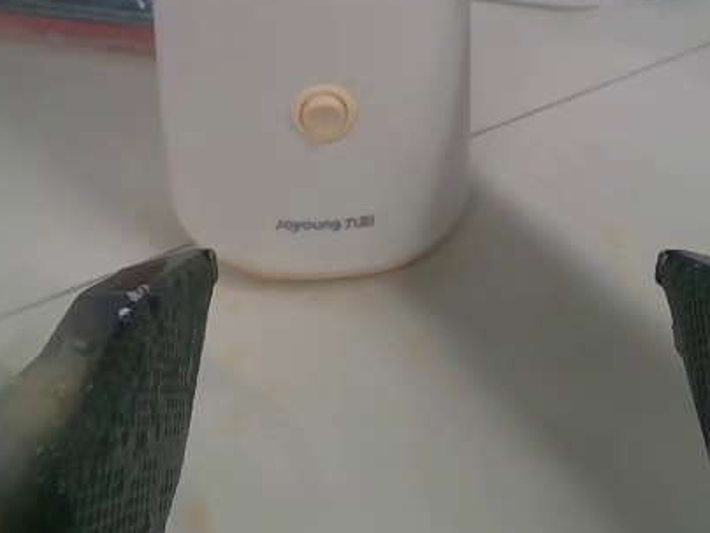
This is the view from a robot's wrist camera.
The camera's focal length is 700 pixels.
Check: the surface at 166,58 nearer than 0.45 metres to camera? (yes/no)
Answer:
yes
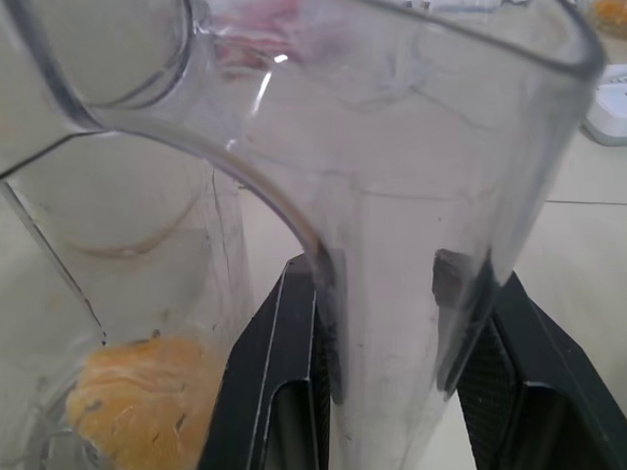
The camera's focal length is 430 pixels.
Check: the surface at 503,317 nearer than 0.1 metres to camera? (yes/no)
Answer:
yes
